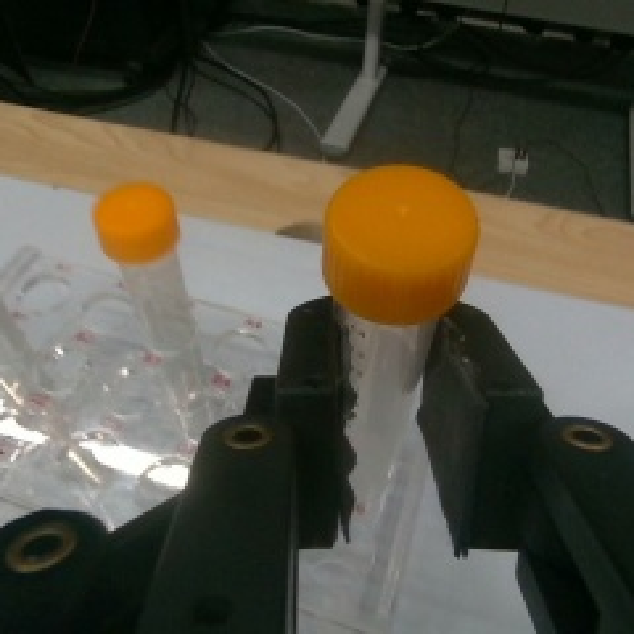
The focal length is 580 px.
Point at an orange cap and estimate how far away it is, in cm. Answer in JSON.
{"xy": [400, 223], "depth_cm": 6.2}
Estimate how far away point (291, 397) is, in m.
0.07
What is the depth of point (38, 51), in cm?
135.7
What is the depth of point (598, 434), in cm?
7.0
